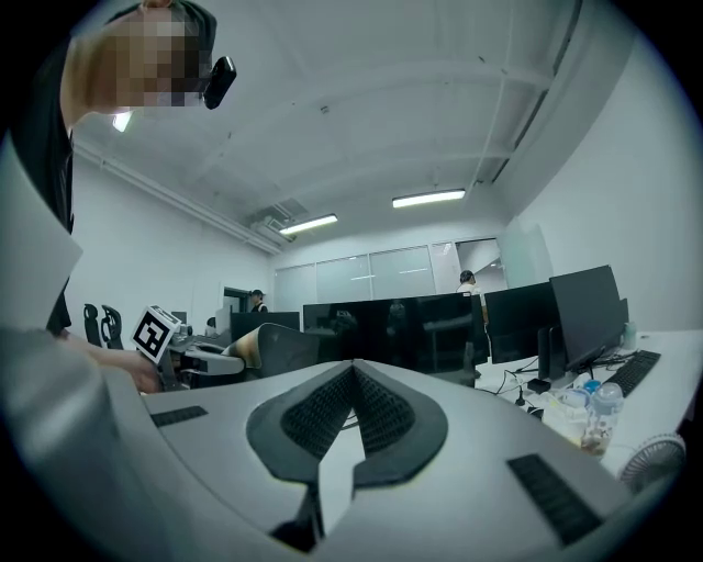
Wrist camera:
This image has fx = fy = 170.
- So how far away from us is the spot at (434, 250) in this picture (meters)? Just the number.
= 2.926
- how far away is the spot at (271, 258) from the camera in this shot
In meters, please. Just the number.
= 4.039
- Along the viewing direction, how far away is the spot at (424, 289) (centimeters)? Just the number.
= 285.8
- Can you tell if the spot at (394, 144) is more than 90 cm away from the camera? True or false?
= true
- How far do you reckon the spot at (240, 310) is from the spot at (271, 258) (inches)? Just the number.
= 59.6
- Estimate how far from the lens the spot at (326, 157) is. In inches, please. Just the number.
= 93.3
